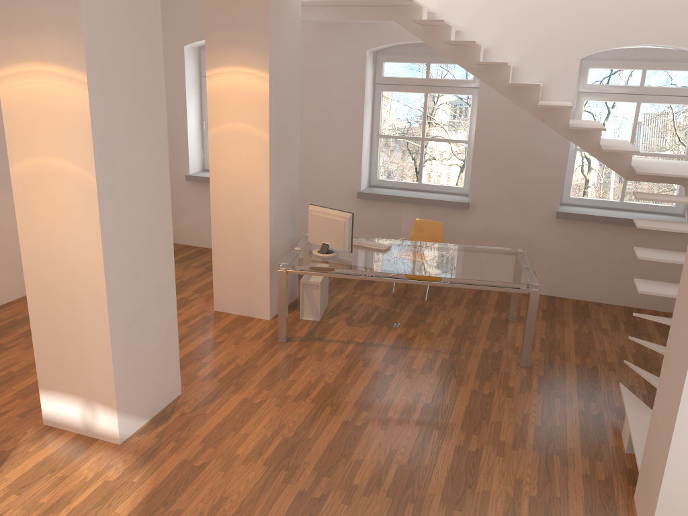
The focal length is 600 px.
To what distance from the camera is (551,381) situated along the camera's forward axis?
491 centimetres

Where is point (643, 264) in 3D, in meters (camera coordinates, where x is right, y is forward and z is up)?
(3.24, 6.44, -0.07)

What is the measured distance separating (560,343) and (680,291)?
8.46 feet

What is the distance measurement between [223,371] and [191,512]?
1.64 meters

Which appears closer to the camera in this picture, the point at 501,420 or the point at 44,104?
the point at 44,104

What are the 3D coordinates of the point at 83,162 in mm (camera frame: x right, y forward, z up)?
(-1473, 3372, 538)

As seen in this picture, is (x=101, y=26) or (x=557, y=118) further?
(x=557, y=118)

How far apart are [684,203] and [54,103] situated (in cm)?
469

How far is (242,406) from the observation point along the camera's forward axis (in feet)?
14.4

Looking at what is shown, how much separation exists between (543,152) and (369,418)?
3728 millimetres

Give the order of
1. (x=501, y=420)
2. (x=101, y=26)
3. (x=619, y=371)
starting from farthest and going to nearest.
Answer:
(x=619, y=371)
(x=501, y=420)
(x=101, y=26)

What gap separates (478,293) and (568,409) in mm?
2476

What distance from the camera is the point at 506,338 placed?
18.7 feet

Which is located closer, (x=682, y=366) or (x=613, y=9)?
(x=682, y=366)

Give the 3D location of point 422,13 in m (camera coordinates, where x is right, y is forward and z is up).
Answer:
(0.77, 5.85, 2.40)

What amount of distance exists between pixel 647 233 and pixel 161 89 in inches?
202

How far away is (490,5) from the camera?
6.24 meters

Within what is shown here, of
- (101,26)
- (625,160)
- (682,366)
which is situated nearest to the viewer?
(682,366)

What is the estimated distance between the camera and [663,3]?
5.74m

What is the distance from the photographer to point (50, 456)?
12.3ft

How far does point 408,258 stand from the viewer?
552 cm

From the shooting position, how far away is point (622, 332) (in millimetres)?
5925

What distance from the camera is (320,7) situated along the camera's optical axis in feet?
20.2
